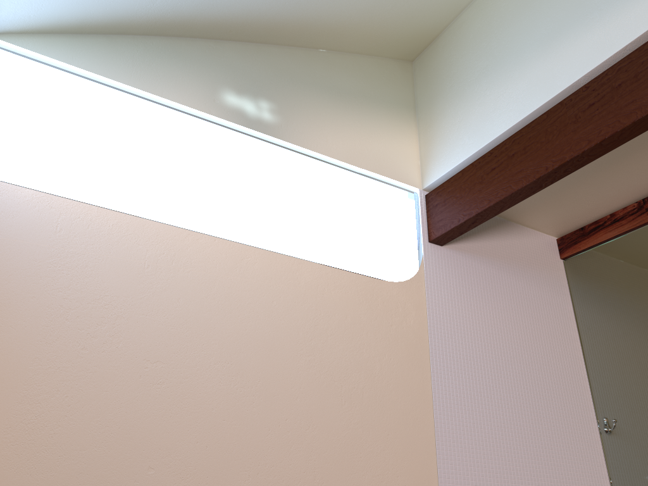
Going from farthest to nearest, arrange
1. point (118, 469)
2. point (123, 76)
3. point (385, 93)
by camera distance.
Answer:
point (385, 93)
point (123, 76)
point (118, 469)

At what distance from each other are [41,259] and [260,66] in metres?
1.49

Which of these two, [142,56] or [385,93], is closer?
[142,56]

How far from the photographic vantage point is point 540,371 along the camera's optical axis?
2.82m

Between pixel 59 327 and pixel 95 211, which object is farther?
pixel 95 211

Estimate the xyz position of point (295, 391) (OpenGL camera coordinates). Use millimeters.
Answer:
(-106, -473, -2105)

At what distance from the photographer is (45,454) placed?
1626 mm

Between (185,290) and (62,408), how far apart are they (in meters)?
0.57

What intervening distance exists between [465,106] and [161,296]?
5.94 ft

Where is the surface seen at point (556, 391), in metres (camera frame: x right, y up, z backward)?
(1.17, -0.63, -2.82)

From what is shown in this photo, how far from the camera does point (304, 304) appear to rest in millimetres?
2280

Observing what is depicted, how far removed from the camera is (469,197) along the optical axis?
263 centimetres

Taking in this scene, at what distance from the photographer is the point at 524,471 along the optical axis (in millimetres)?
2510

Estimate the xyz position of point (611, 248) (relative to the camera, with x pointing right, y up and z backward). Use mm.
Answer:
(1574, 93, -3070)

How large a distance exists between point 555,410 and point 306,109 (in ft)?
6.35

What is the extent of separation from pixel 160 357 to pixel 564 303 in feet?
7.53

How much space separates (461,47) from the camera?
307 centimetres

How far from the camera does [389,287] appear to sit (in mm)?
2553

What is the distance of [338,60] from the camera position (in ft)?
10.3

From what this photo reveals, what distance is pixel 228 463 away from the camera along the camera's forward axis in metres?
1.88

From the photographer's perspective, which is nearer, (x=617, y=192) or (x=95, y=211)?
(x=95, y=211)

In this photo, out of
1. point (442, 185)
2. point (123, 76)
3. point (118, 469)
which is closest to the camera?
point (118, 469)

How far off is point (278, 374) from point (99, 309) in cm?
67
